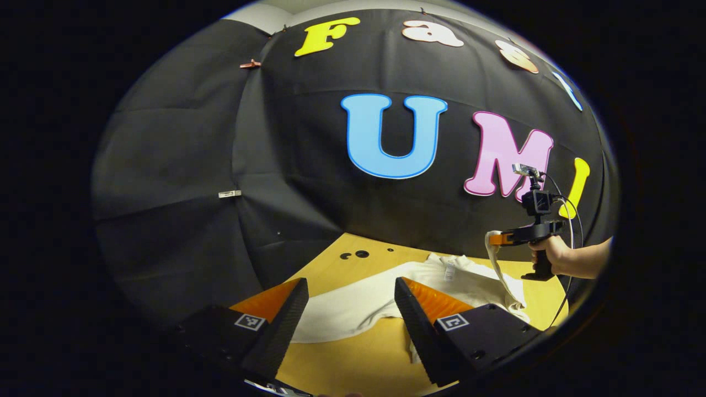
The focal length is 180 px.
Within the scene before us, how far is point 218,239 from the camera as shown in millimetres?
554

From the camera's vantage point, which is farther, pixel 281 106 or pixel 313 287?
pixel 281 106

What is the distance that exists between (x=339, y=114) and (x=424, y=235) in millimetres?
585

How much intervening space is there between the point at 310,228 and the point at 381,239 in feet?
1.062

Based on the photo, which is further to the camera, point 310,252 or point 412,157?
point 310,252

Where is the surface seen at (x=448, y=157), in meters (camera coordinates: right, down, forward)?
(0.292, -0.153, 0.464)

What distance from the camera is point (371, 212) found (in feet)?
2.211

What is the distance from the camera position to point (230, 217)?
23.52 inches

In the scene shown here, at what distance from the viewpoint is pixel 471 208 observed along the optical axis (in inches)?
19.77

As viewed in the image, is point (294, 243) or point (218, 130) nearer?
point (218, 130)

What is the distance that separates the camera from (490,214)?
1.577 feet

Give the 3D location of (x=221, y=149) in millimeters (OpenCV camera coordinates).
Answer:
(-516, -236, 524)

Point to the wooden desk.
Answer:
(358, 363)

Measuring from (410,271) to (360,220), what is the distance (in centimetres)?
30.6

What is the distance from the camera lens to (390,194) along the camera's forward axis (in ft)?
1.954

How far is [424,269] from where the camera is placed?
21.54 inches

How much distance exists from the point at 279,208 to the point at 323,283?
1.345 ft

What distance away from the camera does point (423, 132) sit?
18.04 inches
